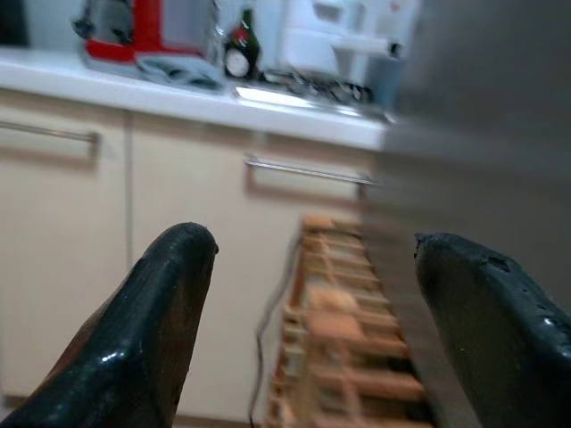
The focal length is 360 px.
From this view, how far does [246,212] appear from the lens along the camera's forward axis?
2.039 feet

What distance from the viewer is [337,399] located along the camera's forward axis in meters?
0.298

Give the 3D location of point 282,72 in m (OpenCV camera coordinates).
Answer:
(-0.004, -0.332, 0.875)

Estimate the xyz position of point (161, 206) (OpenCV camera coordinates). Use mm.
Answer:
(-213, -3, 620)

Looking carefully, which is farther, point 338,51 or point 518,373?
point 338,51

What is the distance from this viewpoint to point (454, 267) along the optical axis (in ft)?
0.267

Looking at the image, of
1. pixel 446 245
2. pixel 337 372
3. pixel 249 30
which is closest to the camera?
pixel 446 245

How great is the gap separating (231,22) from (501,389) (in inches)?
41.26

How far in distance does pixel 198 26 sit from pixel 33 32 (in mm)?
499

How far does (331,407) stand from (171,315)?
0.274 m

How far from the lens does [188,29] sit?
2.803ft

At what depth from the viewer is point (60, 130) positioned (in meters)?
0.561

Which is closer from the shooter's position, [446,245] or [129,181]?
[446,245]

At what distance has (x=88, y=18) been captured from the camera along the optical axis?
0.849 metres

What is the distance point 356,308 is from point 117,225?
45.5 cm

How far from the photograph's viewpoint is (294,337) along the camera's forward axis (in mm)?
684

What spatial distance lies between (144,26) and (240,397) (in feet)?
2.919

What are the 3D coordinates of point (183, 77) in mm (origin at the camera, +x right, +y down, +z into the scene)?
(-173, -225, 614)

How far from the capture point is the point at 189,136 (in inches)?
22.44

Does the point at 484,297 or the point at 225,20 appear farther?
the point at 225,20

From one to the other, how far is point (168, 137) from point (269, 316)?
0.391m

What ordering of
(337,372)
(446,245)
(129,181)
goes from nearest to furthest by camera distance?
1. (446,245)
2. (337,372)
3. (129,181)

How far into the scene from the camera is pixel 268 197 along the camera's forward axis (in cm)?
61.0
